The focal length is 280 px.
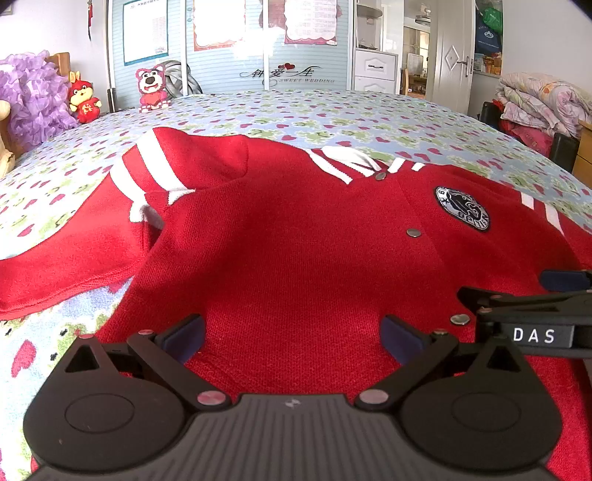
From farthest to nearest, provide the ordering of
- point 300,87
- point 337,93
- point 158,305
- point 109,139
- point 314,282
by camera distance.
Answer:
point 300,87, point 337,93, point 109,139, point 314,282, point 158,305

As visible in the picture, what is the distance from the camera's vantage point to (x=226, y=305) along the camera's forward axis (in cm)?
15.2

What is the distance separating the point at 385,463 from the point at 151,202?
19.0 cm

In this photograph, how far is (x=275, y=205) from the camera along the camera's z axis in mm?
216

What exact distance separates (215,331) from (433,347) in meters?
0.108

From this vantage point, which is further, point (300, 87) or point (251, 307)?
point (300, 87)

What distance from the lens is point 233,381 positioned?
0.116 m

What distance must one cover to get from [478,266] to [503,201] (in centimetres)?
12.3

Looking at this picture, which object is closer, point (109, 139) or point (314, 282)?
point (314, 282)

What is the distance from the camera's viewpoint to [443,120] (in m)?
0.763

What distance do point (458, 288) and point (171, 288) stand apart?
18.1cm

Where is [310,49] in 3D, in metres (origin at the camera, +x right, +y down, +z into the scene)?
(0.146, -1.587, 1.755)

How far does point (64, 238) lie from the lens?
8.21 inches

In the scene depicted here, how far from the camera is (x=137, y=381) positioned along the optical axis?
0.195 feet

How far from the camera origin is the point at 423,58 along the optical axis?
3.792 m

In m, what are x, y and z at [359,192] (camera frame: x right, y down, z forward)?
(0.063, -0.054, 0.251)

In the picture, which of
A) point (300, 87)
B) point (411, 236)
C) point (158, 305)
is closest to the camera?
point (158, 305)

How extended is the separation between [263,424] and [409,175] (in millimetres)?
259

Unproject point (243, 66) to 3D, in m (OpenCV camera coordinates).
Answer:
(-0.392, -1.466, 1.818)

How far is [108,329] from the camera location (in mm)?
112

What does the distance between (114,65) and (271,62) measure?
1.381 m

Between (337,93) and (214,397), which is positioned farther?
(337,93)

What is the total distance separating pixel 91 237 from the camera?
0.648ft
